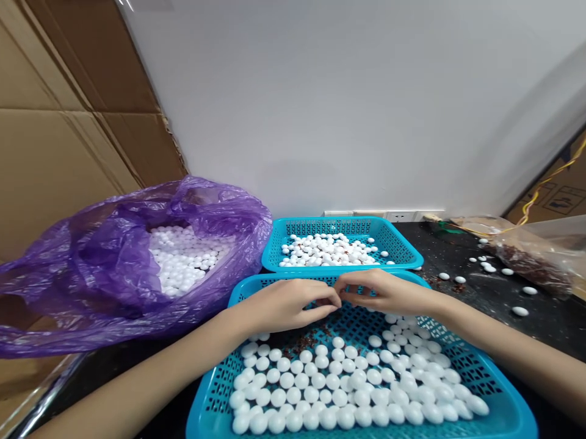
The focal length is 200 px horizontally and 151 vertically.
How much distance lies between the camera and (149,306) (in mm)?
253

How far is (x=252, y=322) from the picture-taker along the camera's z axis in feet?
0.69

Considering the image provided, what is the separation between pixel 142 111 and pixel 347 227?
515 millimetres

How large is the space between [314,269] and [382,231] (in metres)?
0.23

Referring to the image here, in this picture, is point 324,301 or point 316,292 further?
point 324,301

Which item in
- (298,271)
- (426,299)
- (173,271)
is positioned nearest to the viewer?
(426,299)

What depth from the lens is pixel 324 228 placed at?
49.1 centimetres

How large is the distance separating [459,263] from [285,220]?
1.312 feet

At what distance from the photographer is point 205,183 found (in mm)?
396

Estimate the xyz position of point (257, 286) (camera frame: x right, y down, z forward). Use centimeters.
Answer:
(-5.4, 13.6, 30.4)

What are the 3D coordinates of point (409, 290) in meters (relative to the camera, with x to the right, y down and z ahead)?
(0.139, 0.112, 0.226)

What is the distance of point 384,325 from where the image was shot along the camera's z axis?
280 mm

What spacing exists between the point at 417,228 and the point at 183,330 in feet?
1.95

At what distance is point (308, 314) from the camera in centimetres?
22.9

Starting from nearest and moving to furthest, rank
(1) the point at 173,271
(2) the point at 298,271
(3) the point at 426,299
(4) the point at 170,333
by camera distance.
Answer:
(3) the point at 426,299
(4) the point at 170,333
(2) the point at 298,271
(1) the point at 173,271

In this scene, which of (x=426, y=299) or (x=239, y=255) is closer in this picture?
(x=426, y=299)

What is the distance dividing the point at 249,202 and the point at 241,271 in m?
0.17

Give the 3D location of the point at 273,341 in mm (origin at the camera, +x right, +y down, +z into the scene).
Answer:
(-24, 214, 261)

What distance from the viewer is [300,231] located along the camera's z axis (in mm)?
490

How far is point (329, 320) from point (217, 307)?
0.16 m

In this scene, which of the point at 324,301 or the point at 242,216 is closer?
the point at 324,301

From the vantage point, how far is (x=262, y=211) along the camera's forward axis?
1.185ft

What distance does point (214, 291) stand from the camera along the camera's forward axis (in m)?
0.28
